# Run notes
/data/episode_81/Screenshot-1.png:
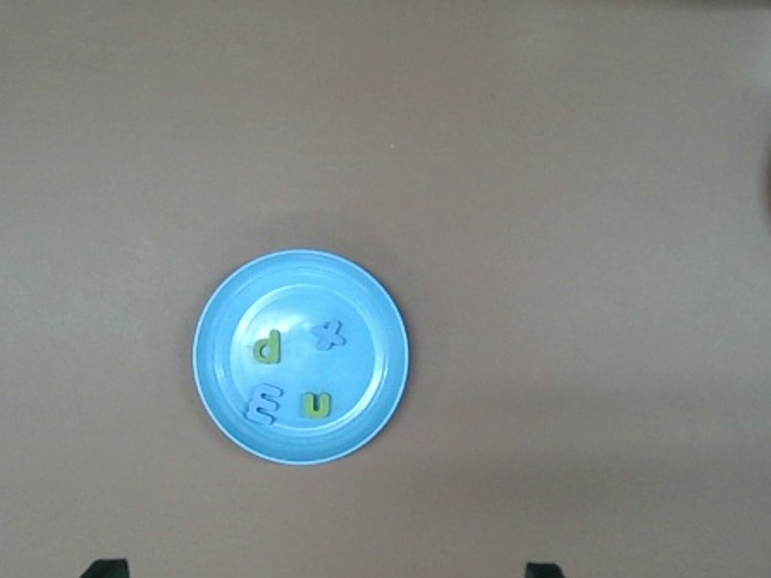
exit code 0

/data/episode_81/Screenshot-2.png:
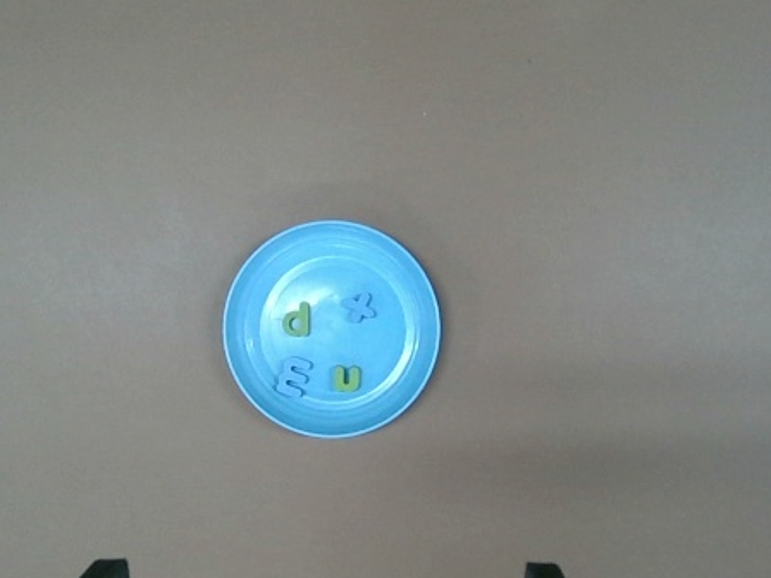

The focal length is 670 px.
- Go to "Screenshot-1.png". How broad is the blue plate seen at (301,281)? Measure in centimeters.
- 20.1 cm.
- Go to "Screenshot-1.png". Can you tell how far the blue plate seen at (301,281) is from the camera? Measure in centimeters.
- 63.8 cm.
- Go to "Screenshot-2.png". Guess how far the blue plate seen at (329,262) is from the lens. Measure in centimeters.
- 63.1 cm.
